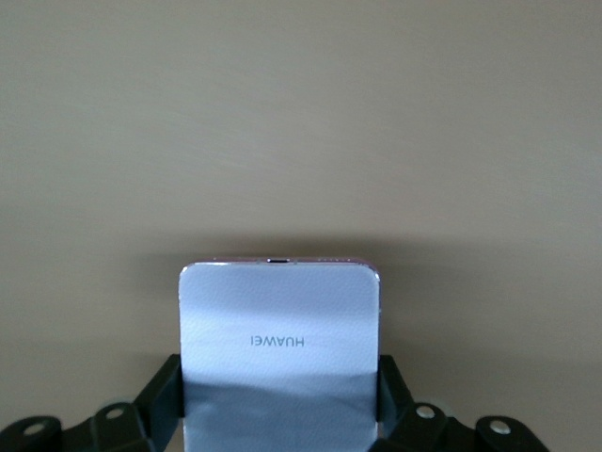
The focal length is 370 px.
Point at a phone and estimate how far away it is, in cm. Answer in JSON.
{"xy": [278, 333], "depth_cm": 13.2}
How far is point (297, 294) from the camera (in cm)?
13.1
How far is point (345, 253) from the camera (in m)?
0.18
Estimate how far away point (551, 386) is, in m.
0.19
